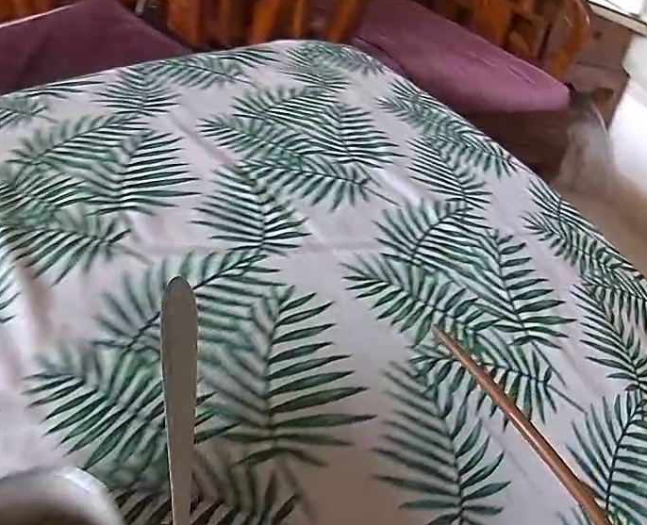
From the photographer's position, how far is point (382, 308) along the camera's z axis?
36.9 cm

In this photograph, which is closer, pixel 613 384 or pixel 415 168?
pixel 613 384

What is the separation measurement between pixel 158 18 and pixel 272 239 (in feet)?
2.542

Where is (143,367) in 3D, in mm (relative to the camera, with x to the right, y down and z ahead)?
(-94, 54, 290)

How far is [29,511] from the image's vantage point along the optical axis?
0.612ft

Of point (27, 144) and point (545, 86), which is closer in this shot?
point (27, 144)

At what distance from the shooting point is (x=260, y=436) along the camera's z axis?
278 millimetres

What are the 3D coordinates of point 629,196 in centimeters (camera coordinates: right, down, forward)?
(101.7, -26.8, 172.8)

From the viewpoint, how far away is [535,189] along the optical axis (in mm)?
553

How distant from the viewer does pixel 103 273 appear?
337mm

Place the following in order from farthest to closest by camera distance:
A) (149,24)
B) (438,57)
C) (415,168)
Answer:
(438,57) > (149,24) > (415,168)

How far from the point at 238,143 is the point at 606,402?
34.7 cm

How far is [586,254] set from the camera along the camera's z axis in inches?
19.42

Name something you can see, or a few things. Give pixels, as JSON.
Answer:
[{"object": "metal spoon", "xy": [178, 389]}]

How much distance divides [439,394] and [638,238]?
167.7 cm

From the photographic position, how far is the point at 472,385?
339mm

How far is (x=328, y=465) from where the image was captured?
27.5 centimetres

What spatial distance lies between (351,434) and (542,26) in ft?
4.206
